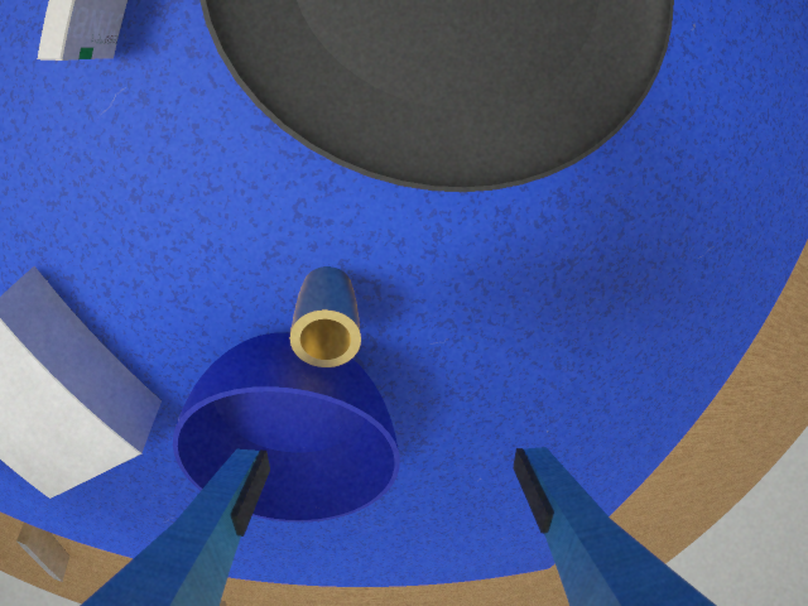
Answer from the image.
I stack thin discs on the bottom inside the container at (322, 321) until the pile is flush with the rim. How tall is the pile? Around 4 centimetres
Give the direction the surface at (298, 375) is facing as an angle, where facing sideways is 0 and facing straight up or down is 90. Around 2 deg
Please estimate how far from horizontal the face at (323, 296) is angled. Around 89 deg
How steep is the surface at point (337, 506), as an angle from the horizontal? Around 88 deg
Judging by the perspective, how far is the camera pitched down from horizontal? Around 57 deg
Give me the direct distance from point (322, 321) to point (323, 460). Around 12 centimetres
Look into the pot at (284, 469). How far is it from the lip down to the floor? Around 5 centimetres
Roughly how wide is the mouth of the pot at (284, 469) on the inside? Around 12 centimetres
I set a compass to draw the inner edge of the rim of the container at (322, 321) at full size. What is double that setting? Around 2 centimetres
